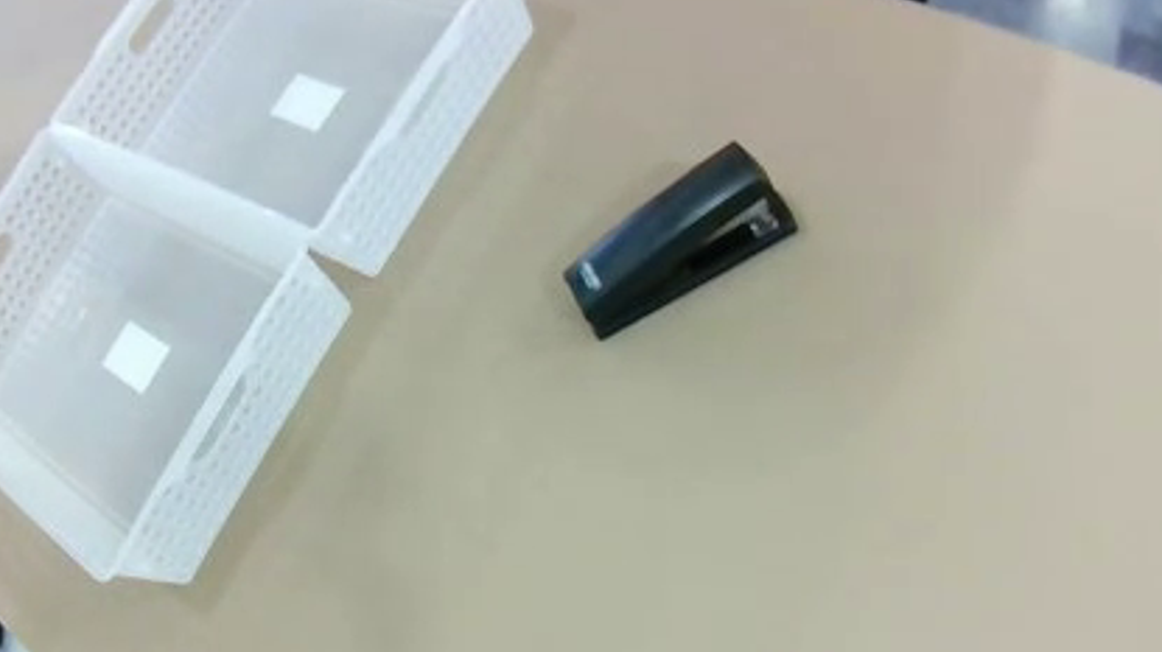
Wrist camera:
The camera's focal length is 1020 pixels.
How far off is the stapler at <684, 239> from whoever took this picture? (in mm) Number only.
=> 479
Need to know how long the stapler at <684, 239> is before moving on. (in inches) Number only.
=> 4.4
